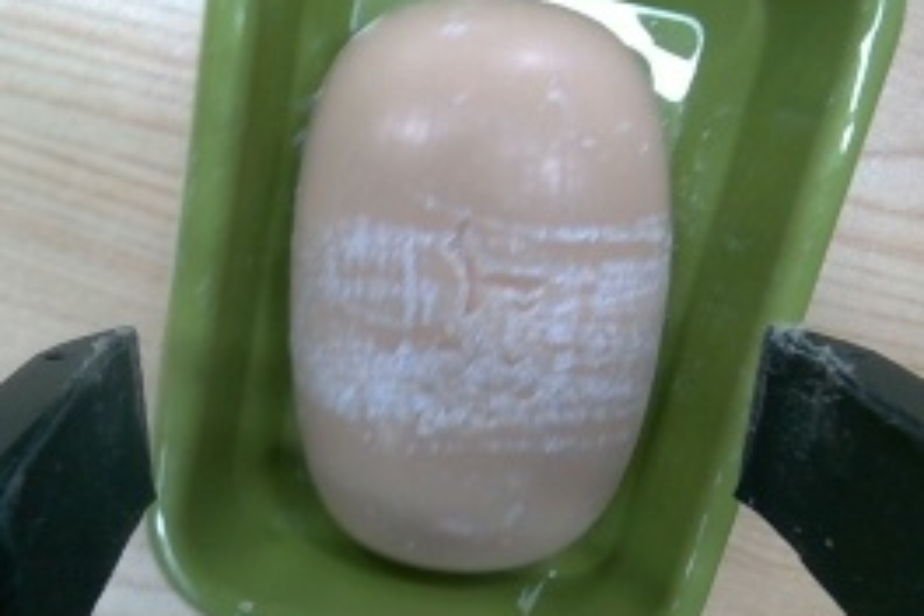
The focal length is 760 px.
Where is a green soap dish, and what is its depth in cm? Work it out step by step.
Position in the image: (754, 8)
Opposite edges: (181, 238), (799, 314)
Apparent size = sqrt((799 - 181)^2 + (314 - 238)^2) = 623 px
Physical size ≈ 9.3 cm
Depth = focal length * physical size / apparent size = 760 * 9.3 / 623 = 11.3 cm
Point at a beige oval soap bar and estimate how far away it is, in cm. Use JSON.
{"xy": [481, 232], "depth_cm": 9.0}
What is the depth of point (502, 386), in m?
0.11
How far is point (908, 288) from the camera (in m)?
0.15
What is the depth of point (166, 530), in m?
0.12
